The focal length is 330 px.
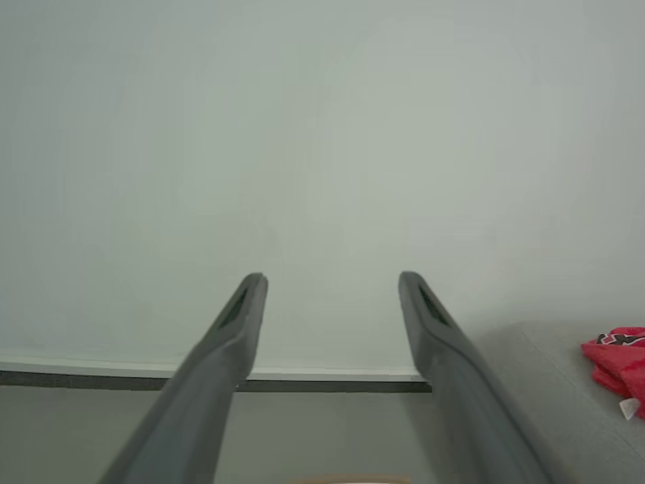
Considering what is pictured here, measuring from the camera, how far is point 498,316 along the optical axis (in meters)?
0.76

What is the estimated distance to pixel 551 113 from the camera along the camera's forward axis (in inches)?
21.75

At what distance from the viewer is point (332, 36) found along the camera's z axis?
445mm

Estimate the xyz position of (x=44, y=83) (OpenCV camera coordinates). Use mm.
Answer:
(-348, -199, 403)

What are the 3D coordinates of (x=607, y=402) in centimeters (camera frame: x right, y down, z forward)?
(40.7, 23.0, 43.8)

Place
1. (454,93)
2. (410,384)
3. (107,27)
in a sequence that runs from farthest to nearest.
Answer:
(410,384), (454,93), (107,27)

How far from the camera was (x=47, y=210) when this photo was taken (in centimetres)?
46.7

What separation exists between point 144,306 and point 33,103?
1.102 feet

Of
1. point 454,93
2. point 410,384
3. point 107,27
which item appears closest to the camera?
point 107,27

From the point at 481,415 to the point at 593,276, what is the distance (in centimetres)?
93.0

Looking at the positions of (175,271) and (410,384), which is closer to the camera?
(175,271)

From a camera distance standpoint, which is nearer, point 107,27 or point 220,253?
point 107,27

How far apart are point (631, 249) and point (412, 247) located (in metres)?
0.57

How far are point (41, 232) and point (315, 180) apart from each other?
0.42 meters

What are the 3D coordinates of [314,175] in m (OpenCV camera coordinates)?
(-0.013, -0.105, 0.524)

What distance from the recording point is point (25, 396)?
56.6cm

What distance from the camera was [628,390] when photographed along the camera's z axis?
428 millimetres

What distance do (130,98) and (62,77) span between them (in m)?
0.08

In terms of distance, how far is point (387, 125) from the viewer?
511mm

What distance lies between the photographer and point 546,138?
572mm

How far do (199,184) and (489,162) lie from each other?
0.48 metres

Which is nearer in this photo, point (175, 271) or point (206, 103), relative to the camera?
point (206, 103)

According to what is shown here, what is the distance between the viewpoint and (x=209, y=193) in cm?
50.5
